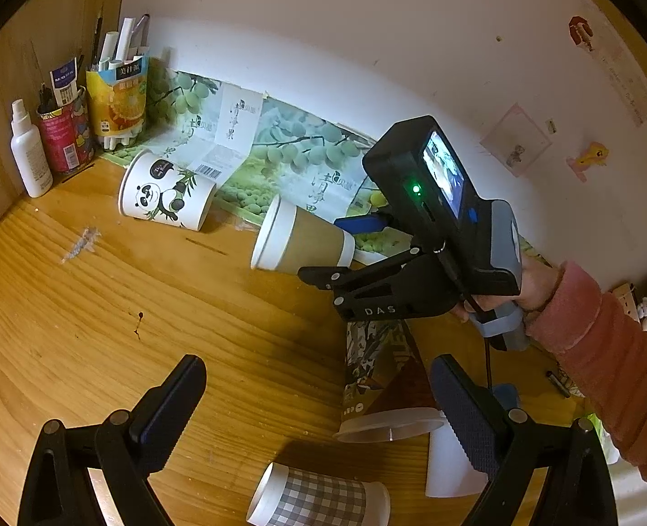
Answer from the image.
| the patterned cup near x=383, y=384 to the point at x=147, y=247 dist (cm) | 24.5 |
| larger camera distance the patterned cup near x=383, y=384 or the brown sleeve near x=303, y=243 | brown sleeve |
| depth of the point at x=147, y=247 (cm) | 23.7 |
